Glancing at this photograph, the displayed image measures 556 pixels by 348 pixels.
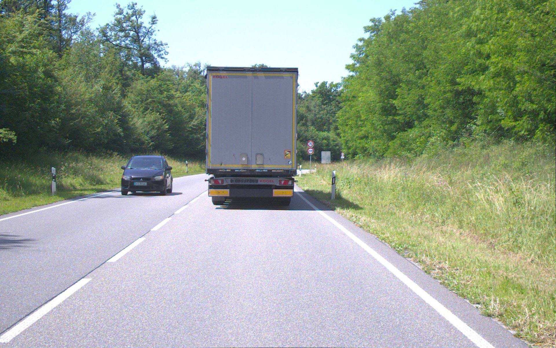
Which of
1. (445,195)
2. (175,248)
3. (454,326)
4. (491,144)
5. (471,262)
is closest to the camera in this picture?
(454,326)

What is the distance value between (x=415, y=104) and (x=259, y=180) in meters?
30.6

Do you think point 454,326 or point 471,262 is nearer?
point 454,326

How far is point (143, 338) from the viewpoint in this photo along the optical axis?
8228 mm

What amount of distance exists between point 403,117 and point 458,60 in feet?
66.1

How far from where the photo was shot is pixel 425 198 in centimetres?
2617

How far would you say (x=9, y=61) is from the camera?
41.6 metres

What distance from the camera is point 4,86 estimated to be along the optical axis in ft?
157

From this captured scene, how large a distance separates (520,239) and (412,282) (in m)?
4.67

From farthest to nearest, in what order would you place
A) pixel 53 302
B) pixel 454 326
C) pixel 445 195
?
pixel 445 195, pixel 53 302, pixel 454 326

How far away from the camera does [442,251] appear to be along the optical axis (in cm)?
1562

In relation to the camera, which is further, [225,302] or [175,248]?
[175,248]

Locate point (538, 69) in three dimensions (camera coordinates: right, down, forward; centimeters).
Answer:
(771, -294, 2918)

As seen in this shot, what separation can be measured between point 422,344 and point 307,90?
19280mm

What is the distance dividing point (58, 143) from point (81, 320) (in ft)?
176

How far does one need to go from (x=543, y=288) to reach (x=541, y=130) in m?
22.0

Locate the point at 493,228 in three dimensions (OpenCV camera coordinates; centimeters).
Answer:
(397, 105, 1809)

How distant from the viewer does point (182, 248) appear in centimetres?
1607

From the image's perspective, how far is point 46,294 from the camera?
10.7 meters

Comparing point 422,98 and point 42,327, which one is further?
point 422,98

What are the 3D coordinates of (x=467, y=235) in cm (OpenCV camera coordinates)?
(370, 124, 1919)

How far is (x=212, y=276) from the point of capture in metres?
12.4

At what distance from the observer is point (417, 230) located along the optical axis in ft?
66.1
